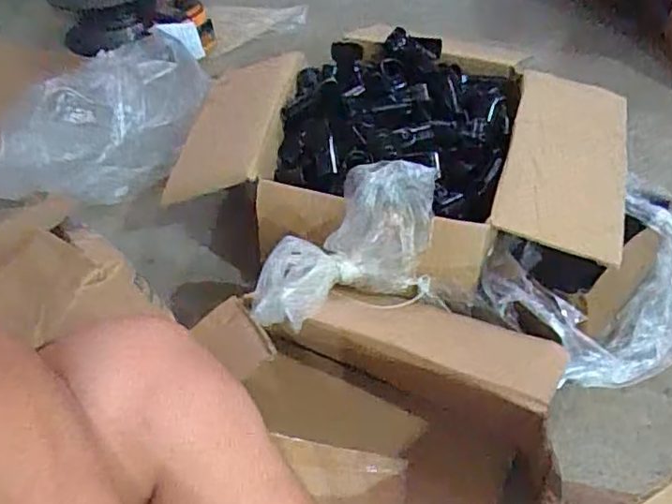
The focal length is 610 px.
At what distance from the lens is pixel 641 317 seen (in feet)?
2.21

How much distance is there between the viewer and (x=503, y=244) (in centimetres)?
64.4

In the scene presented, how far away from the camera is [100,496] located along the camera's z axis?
13.30 inches

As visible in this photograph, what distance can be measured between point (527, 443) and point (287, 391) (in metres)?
0.30

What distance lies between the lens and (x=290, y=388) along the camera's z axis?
701mm

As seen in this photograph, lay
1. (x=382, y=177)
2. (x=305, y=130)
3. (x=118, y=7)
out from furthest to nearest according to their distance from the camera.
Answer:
(x=118, y=7)
(x=305, y=130)
(x=382, y=177)

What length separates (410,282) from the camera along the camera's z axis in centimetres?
65.2

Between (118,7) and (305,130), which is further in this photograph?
(118,7)

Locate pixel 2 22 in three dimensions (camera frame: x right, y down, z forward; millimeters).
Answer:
(-753, -517, 1387)

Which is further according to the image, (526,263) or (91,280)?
(526,263)

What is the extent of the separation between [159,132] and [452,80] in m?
0.45

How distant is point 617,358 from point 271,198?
420 millimetres

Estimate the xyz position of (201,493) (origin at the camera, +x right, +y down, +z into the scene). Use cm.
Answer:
(-8.6, 15.5, 39.0)

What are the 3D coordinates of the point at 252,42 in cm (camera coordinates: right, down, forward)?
(-16.0, -40.4, 117.2)

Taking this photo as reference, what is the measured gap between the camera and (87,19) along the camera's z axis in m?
1.28

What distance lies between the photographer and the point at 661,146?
2.934 ft

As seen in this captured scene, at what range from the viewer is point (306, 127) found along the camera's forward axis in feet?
2.62

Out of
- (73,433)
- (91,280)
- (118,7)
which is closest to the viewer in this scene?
(73,433)

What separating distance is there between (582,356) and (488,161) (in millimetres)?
254

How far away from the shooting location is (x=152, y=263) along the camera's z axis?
85.2cm

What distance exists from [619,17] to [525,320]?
76.3cm

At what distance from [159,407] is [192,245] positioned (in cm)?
46.7

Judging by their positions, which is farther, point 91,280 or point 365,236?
point 365,236
